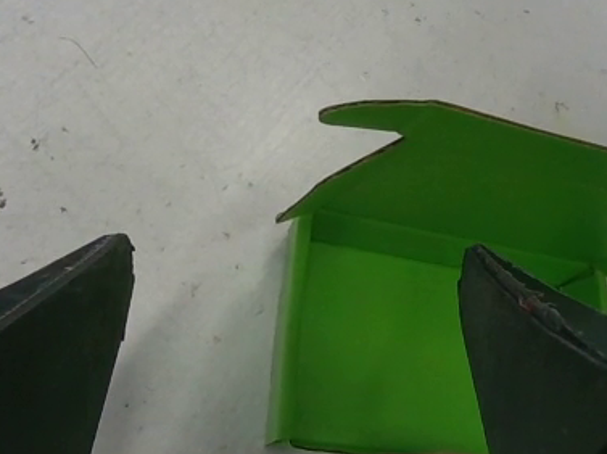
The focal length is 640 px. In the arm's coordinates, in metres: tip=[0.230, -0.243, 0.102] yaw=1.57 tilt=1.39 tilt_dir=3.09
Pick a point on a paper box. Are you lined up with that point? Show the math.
Paper box: pixel (372, 375)
Where the gripper would land if lowered straight down: (229, 346)
Gap right in the image: about 0.054 m
Gap up in the image: about -0.007 m
Image right, in the arm's axes = (cos(yaw), sin(yaw)) = (cos(1.57), sin(1.57)) = (0.001, 1.000)
Image up, in the arm's axes = (-sin(yaw), cos(yaw)) = (-1.000, 0.001)
Move = gap right * image right + gap up * image up = 0.054 * (0.001, 1.000) + (-0.007) * (-1.000, 0.001) = (0.007, 0.054) m
Target = tip + move = (0.230, -0.243) + (0.007, 0.054) = (0.237, -0.189) m
Distance to move = sqrt(0.007^2 + 0.054^2) = 0.054 m
Lined up (within 0.02 m)? 0.054 >= 0.02, so no
